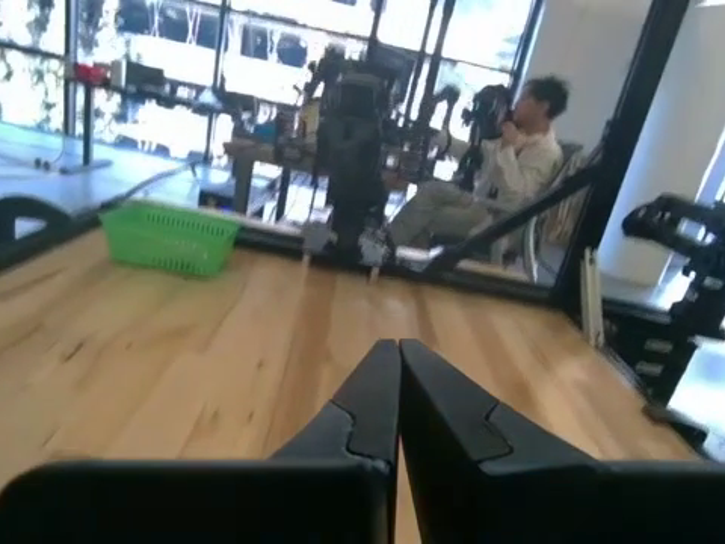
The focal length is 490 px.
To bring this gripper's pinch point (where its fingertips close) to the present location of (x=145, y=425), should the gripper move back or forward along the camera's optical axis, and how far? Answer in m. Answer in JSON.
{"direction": "forward", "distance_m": 0.239}

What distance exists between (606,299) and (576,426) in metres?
0.418

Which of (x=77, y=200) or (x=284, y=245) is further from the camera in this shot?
(x=77, y=200)

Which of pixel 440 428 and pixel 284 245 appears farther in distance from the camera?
pixel 284 245

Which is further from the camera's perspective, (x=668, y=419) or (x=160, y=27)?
(x=160, y=27)

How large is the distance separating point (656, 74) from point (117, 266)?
2.467 feet

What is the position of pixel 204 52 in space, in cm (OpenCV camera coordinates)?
(-135.9, -189.2, 419.9)

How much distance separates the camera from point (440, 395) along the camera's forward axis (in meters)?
0.077

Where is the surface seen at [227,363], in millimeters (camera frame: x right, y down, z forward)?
(-124, 84, 446)

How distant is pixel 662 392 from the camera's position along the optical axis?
0.803 meters

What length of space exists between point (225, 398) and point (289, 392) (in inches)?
2.17

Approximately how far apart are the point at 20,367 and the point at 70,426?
0.088m

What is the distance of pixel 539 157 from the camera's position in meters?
2.229

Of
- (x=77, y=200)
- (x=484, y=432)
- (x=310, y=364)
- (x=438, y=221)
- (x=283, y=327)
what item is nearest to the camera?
(x=484, y=432)

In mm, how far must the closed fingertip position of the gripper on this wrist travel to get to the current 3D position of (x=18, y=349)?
415

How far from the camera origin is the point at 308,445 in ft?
0.199

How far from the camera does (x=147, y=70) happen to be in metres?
4.252

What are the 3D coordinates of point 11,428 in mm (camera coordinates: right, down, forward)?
(-232, 103, 317)

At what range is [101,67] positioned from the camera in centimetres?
424.0

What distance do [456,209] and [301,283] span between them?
5.893 feet

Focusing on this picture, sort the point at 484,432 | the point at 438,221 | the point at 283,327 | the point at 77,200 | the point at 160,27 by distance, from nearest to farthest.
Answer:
the point at 484,432 < the point at 283,327 < the point at 438,221 < the point at 77,200 < the point at 160,27

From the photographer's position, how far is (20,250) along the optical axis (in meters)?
0.556

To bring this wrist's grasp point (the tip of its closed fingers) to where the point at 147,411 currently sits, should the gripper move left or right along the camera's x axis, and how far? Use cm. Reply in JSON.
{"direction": "left", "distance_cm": 17.0}

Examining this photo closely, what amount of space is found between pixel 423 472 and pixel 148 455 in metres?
0.298

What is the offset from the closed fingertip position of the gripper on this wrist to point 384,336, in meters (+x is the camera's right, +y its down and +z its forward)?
(0.016, 0.054, 0.460)

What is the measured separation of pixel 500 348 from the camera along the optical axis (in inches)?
23.82

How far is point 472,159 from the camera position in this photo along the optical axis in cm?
225.9
